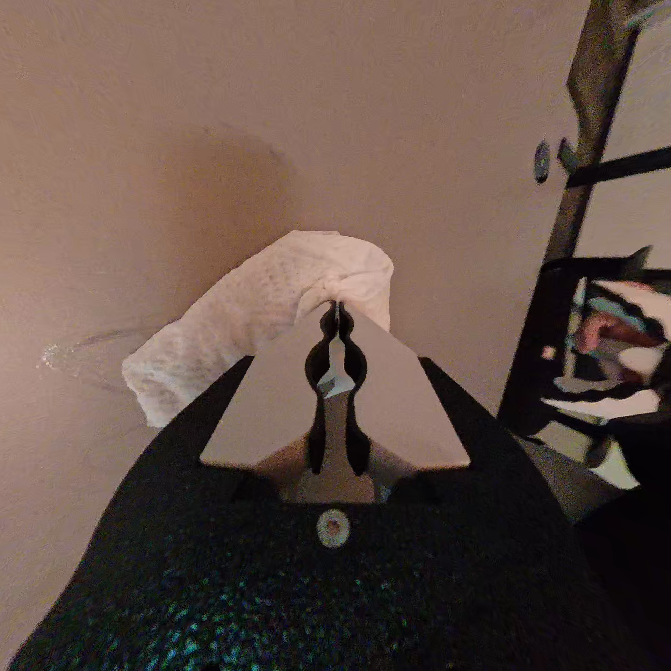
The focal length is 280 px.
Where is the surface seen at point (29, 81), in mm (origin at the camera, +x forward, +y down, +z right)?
(81, -73, -88)

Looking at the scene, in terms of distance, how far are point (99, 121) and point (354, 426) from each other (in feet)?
0.406

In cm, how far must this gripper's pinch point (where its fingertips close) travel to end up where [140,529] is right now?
11.8

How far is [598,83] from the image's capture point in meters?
2.093

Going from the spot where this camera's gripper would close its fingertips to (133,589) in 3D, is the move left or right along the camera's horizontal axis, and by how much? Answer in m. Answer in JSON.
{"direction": "left", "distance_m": 0.031}

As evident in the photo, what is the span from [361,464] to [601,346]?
1.068 feet

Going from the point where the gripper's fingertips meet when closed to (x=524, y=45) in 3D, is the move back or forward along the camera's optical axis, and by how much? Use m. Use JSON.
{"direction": "forward", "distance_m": 0.065}

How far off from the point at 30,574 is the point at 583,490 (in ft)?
1.319

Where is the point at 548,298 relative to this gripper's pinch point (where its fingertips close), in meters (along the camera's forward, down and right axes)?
(0.693, -0.095, 0.639)

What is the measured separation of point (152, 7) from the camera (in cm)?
9.3

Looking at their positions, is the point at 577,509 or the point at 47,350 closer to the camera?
the point at 47,350

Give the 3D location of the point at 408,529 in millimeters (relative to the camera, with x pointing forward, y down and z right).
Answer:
(50, 34, 13)

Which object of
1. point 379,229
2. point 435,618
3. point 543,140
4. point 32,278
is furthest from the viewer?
point 543,140

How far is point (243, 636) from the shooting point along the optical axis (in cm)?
3.9

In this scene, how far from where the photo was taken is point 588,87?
2.015 meters

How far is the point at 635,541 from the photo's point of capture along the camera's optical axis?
0.908 ft

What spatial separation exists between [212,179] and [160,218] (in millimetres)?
26

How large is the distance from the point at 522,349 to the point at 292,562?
35.22 inches

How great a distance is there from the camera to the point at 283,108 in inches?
4.83

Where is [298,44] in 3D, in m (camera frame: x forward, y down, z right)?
(0.122, -0.126, -0.016)

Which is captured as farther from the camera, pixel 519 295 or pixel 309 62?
pixel 519 295

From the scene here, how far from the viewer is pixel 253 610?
41 mm

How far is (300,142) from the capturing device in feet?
0.425

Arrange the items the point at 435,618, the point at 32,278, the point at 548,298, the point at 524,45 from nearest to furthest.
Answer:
the point at 435,618 < the point at 32,278 < the point at 524,45 < the point at 548,298

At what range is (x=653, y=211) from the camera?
6.319ft

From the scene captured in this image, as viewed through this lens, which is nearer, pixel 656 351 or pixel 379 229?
pixel 379 229

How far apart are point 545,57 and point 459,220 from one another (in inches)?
6.89
